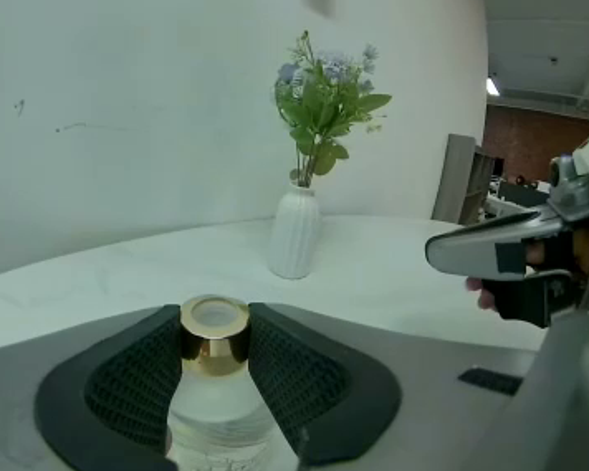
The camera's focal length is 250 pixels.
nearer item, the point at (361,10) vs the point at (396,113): point at (361,10)
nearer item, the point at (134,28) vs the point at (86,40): point at (86,40)
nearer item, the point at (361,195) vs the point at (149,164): point at (149,164)
